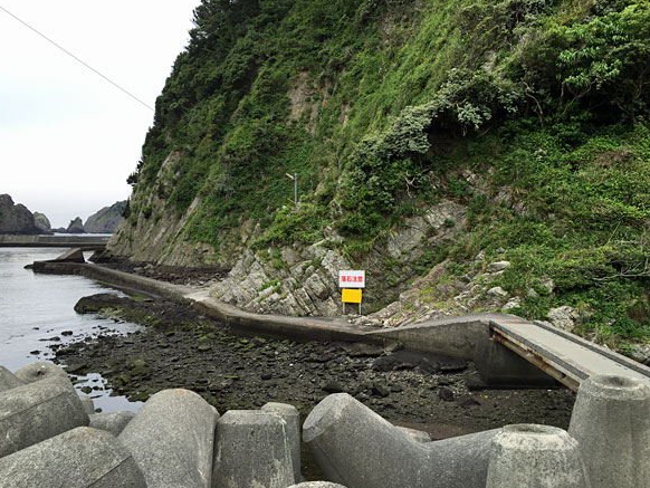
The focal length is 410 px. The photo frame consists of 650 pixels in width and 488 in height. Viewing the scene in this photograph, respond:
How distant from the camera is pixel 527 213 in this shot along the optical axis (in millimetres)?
13390

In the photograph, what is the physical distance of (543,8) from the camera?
51.5 ft

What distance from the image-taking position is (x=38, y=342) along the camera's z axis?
56.9 ft

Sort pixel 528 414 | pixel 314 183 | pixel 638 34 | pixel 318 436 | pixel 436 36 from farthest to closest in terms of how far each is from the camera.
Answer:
pixel 314 183 → pixel 436 36 → pixel 638 34 → pixel 528 414 → pixel 318 436

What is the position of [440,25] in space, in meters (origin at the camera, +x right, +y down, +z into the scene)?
(5.89, -11.16, 20.78)

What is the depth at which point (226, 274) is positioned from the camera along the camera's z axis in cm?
3074

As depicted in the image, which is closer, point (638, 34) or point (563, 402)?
point (563, 402)

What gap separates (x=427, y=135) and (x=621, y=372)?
11.4 m

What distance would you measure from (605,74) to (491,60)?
4637 mm

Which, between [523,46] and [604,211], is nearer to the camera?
[604,211]

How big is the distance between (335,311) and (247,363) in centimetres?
410

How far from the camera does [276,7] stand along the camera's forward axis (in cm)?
4376

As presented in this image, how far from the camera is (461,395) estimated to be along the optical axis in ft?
30.6

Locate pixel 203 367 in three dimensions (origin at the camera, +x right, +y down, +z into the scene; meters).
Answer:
(-3.72, 3.81, 12.52)

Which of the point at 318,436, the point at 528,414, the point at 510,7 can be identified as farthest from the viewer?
the point at 510,7

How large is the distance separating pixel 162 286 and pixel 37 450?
25598 mm

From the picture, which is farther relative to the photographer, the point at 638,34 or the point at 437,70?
the point at 437,70

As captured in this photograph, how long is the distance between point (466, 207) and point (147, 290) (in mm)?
22661

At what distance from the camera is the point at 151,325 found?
19.2m

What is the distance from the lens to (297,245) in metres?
17.6

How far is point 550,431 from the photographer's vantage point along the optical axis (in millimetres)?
2861

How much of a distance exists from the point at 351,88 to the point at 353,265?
18.4 m

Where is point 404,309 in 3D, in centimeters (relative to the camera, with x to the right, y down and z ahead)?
(270, 223, 1373)
